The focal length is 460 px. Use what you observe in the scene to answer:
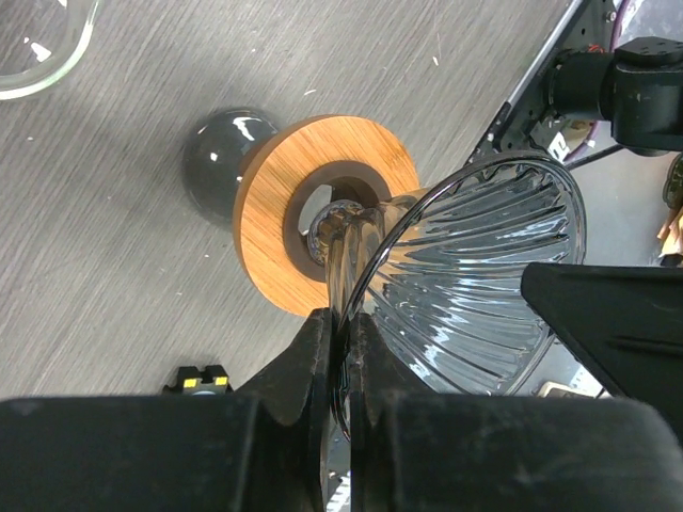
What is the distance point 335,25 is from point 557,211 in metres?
0.24

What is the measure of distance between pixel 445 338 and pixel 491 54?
33.9 cm

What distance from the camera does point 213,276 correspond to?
1.164ft

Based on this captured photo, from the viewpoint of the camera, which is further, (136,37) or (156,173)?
(156,173)

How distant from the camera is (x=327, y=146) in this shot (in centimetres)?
20.5

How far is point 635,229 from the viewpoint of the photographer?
2.231 ft

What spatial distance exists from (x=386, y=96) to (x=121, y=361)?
29.3cm

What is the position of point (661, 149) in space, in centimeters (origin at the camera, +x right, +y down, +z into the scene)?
(27.0, -9.0, 38.5)

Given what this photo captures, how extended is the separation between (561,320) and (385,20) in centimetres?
29.2

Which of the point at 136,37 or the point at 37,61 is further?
the point at 136,37

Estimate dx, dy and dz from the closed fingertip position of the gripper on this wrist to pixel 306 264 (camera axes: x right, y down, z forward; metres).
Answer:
(-0.015, -0.015, 0.072)

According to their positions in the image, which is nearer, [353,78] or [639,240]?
[353,78]

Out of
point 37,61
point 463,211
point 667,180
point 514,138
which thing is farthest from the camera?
point 667,180

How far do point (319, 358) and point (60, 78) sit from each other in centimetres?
25.8

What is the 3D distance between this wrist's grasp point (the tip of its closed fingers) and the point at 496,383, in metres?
0.08

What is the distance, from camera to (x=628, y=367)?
0.14m

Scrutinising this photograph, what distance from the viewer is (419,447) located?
31 millimetres

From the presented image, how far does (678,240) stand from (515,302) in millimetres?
719

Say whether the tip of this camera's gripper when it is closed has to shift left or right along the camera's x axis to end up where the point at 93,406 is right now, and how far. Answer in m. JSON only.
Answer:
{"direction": "left", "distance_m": 0.016}

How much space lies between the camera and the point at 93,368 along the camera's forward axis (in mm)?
329

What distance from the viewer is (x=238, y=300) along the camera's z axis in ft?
1.23

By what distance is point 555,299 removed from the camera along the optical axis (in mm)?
157

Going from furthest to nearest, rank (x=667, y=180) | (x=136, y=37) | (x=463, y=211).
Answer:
1. (x=667, y=180)
2. (x=136, y=37)
3. (x=463, y=211)

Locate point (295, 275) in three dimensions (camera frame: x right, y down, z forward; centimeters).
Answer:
(-2.2, 0.9, 22.0)

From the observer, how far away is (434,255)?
0.18 m

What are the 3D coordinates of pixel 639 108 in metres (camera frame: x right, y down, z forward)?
(0.250, -0.124, 0.382)

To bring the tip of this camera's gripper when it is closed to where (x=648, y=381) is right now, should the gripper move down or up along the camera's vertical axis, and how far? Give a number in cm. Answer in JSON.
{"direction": "down", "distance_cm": 1.9}
